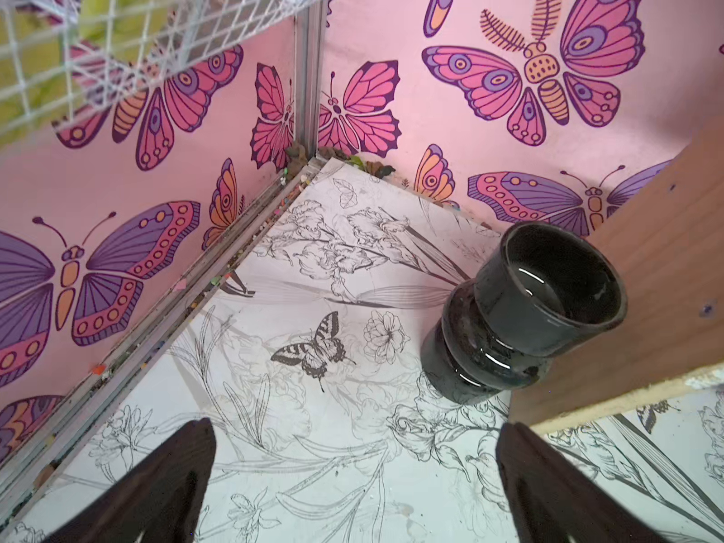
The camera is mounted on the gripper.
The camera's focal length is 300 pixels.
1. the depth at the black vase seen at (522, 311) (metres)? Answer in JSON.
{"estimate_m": 0.209}
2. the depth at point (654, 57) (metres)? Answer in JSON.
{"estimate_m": 0.332}
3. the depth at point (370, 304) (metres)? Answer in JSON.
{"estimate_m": 0.386}
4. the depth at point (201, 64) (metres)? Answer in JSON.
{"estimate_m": 0.308}
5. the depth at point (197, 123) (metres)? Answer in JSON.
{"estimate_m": 0.333}
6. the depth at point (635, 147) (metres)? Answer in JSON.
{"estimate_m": 0.387}
